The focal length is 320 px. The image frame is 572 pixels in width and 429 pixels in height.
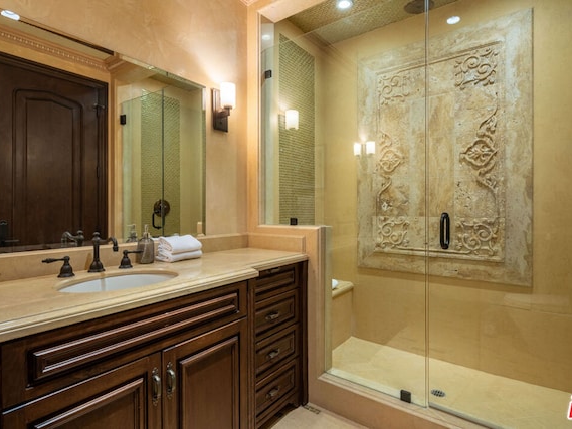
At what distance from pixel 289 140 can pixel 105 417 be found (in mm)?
2152

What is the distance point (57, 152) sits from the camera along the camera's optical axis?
144 centimetres

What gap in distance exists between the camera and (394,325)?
8.65ft

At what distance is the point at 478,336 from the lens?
238cm

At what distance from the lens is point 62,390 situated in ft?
2.92

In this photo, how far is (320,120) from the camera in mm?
2885

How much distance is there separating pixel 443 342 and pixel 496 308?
47 centimetres

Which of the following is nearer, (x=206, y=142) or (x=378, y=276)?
(x=206, y=142)

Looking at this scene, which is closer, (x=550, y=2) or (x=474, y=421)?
(x=474, y=421)

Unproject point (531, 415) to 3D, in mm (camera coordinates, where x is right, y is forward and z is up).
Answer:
(1440, 1823, -1179)

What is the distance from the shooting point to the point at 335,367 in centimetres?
208

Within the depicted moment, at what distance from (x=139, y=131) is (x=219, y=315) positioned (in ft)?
3.59

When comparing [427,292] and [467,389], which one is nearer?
[467,389]

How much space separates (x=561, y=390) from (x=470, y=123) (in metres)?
1.94

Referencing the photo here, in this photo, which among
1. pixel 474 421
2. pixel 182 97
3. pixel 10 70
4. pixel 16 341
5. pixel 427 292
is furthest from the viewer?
pixel 427 292

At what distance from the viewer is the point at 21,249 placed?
4.40ft

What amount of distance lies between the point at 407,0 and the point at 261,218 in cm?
200

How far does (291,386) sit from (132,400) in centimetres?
109

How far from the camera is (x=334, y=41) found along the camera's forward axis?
283cm

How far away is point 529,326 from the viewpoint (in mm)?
2201

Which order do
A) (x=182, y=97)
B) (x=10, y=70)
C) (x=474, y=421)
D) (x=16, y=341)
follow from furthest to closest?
(x=182, y=97), (x=474, y=421), (x=10, y=70), (x=16, y=341)

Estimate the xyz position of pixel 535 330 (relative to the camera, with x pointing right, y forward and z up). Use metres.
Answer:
(1.75, 2.18, -0.81)

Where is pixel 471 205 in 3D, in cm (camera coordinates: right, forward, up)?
(145, 244, 7)
